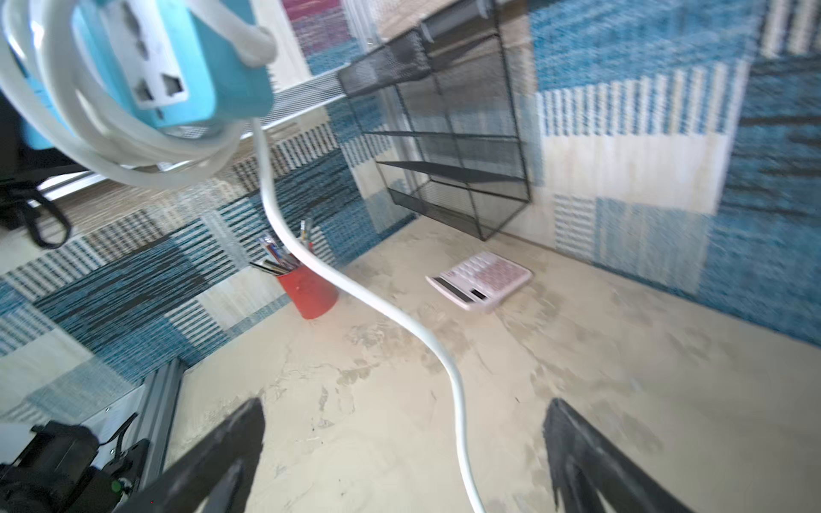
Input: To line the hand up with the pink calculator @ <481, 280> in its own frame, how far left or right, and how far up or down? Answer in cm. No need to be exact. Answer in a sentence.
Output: To line the gripper up with the pink calculator @ <481, 280> in its own frame, it should move 13 centimetres right and 17 centimetres down.
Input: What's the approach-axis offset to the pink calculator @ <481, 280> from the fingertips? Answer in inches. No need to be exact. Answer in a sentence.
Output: The forward offset of the pink calculator @ <481, 280> from the gripper's fingertips along the approach axis is 14 inches.
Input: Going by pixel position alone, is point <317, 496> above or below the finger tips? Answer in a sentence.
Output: In the photo, point <317, 496> is below the finger tips.
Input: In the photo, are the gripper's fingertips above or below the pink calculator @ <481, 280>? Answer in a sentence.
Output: The gripper's fingertips appear below the pink calculator @ <481, 280> in the photo.
